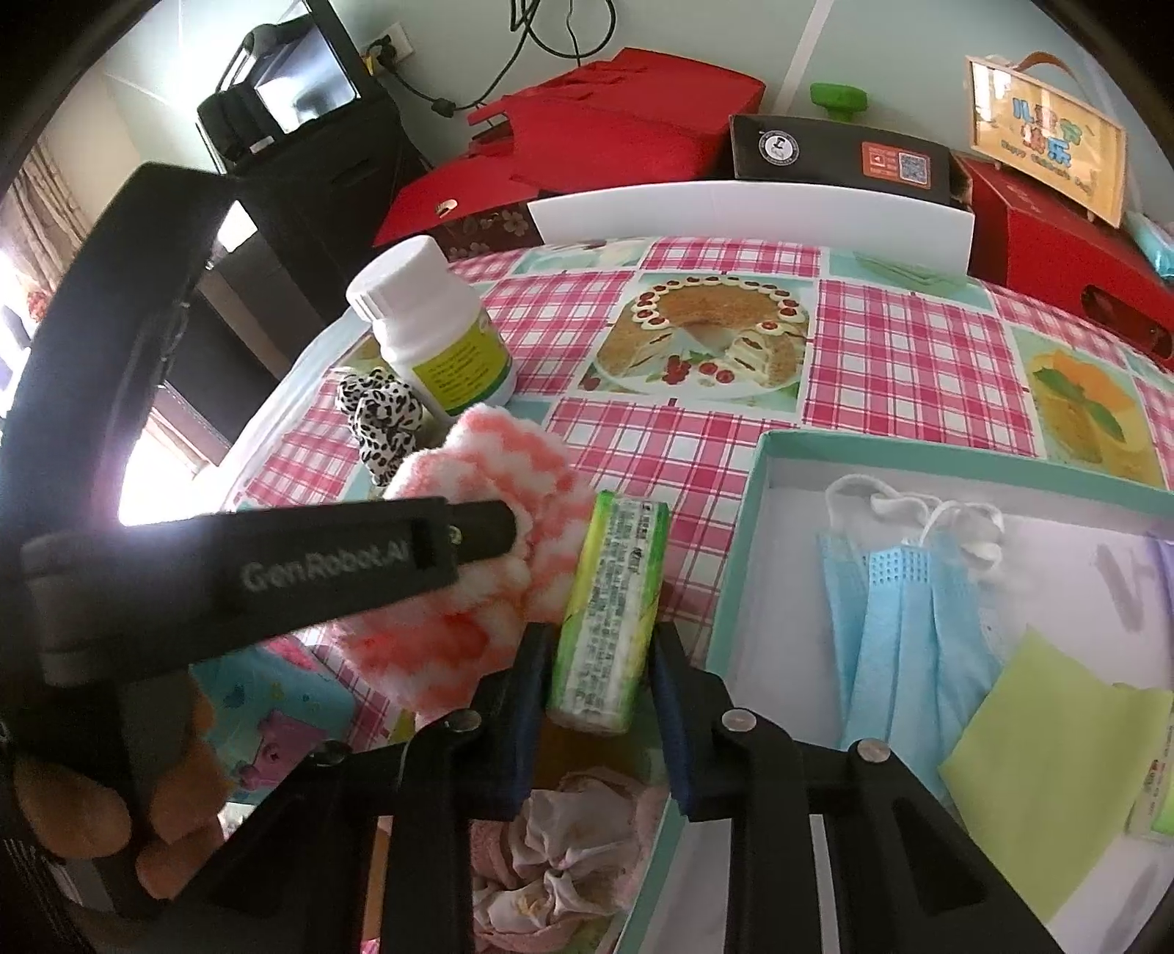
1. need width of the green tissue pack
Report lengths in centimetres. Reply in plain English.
Edge to edge, the green tissue pack spans 2.2 cm.
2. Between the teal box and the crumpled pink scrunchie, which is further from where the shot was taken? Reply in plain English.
Between the teal box and the crumpled pink scrunchie, the one that lies farther from the camera is the teal box.
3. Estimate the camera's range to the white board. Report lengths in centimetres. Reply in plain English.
The distance between the lens and the white board is 28.6 cm.
